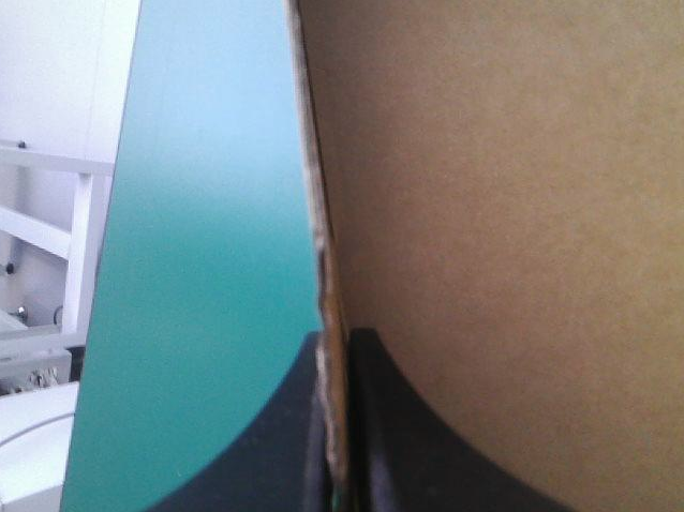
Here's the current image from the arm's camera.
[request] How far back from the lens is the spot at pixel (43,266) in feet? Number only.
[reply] 7.0
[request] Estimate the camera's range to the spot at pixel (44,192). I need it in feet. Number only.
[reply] 6.8
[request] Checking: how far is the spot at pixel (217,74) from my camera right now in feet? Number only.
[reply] 1.3
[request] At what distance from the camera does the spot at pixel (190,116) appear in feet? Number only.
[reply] 1.3
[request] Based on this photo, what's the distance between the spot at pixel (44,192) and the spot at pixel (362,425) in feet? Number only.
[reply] 7.6
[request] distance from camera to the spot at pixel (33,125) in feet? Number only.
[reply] 7.2
